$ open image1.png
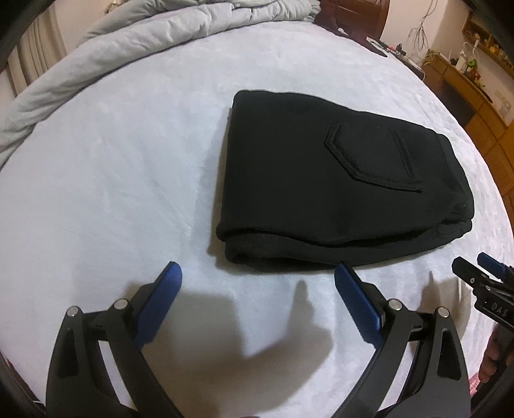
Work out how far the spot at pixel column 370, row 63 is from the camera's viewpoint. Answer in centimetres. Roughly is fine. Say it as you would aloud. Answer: forty-nine centimetres
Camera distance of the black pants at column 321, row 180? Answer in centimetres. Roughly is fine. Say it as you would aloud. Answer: sixteen centimetres
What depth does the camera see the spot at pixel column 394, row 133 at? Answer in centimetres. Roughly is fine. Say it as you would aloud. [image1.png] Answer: nineteen centimetres
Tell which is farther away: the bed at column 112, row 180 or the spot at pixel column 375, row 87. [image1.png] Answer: the spot at pixel column 375, row 87
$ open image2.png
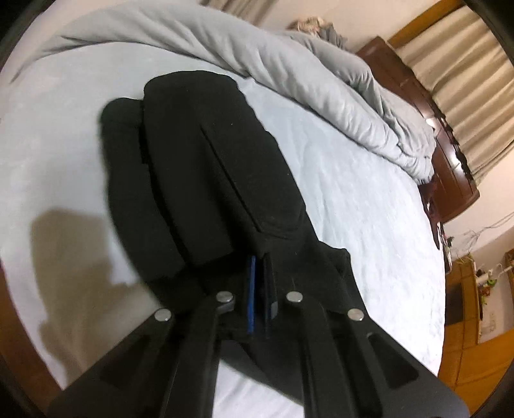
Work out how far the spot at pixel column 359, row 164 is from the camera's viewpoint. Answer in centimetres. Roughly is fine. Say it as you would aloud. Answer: fifty-four centimetres
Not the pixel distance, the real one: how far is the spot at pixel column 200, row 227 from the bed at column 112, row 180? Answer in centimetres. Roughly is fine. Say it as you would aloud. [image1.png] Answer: twelve centimetres
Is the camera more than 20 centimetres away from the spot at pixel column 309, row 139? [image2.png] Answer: yes
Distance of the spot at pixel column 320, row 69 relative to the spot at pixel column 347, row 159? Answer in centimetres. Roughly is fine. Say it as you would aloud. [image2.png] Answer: twenty-six centimetres
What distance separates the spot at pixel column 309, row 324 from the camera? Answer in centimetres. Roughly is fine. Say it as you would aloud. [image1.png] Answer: thirteen centimetres
